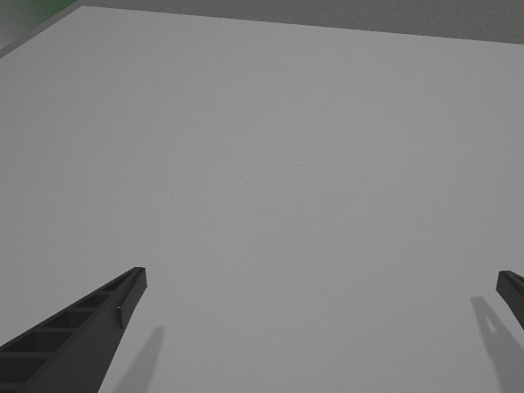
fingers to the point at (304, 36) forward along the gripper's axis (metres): 0.208
